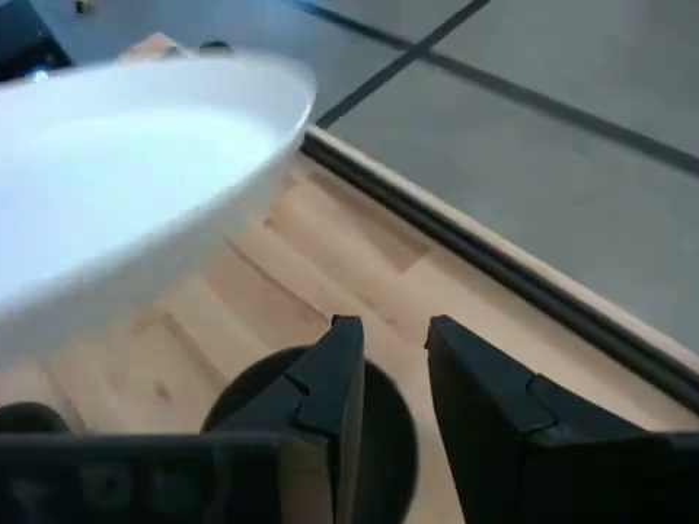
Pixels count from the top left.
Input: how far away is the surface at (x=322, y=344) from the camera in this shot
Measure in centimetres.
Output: 8.8 centimetres
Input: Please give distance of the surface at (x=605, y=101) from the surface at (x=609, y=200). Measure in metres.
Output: 0.511 metres
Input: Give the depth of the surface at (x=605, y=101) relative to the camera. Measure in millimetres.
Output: 1778 millimetres
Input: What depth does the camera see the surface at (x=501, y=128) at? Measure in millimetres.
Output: 1793 millimetres
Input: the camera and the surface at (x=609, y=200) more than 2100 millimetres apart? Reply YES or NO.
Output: NO
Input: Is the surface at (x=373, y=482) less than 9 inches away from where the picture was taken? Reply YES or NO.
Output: NO
